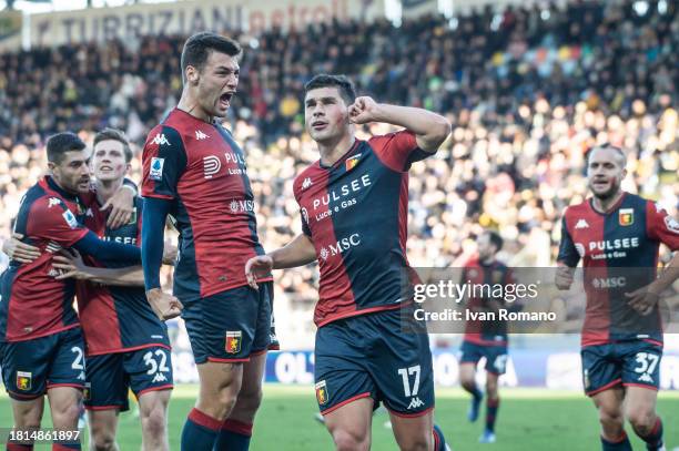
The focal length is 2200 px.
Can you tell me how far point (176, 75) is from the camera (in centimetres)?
5894

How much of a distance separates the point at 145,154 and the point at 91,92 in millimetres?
46370

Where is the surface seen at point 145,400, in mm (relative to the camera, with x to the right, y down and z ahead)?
(-1261, 1142, 14359)

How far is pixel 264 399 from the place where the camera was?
102ft

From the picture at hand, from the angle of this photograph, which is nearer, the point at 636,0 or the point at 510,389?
the point at 510,389

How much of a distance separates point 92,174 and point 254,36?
4530cm

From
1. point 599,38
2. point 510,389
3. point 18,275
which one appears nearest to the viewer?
point 18,275

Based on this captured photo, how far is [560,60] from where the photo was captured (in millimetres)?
48875

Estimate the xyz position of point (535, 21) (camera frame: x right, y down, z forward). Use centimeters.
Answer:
(456, -476, 5137)

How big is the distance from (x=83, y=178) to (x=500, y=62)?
36421 millimetres

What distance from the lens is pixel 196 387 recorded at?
35.0 m

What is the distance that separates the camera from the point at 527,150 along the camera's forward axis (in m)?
42.1

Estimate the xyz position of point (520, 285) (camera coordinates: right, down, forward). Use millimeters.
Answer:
(1322, 437, 16062)

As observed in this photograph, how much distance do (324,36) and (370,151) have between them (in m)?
44.9

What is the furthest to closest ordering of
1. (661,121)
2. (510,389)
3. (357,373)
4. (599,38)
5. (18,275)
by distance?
(599,38), (661,121), (510,389), (18,275), (357,373)

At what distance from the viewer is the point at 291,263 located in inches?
526

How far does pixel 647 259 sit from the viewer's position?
648 inches

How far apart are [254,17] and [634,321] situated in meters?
46.6

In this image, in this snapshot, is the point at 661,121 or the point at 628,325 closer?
the point at 628,325

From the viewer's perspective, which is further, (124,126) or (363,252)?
(124,126)

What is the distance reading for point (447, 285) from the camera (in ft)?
49.3

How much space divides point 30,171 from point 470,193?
42.3ft

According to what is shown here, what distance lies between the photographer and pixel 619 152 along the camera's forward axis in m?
16.8
